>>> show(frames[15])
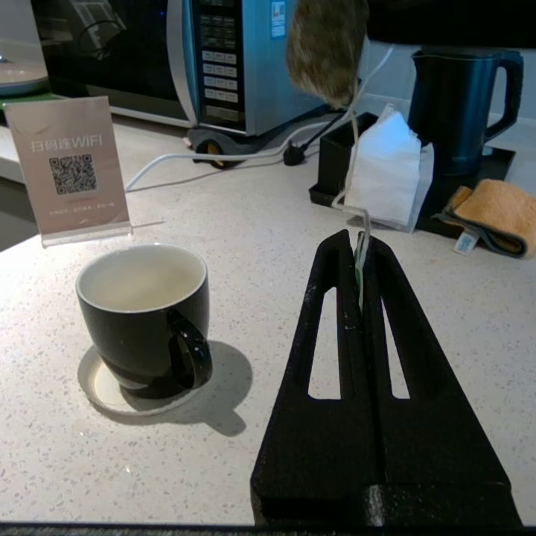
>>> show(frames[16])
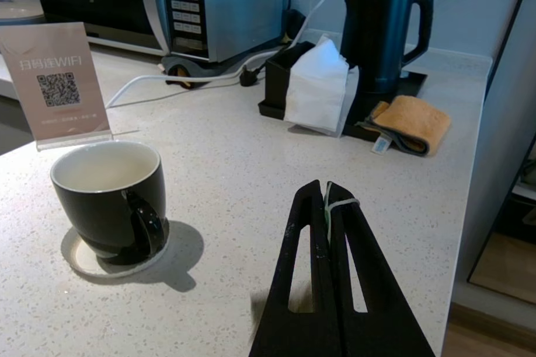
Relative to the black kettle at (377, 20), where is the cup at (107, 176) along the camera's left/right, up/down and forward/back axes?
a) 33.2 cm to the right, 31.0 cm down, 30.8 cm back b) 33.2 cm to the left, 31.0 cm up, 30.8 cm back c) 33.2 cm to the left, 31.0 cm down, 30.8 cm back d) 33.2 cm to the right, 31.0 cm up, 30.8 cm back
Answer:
c
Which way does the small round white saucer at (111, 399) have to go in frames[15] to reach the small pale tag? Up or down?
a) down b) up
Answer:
b
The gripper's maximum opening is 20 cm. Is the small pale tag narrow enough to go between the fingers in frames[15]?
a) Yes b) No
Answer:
a
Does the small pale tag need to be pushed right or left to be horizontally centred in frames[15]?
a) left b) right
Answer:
b
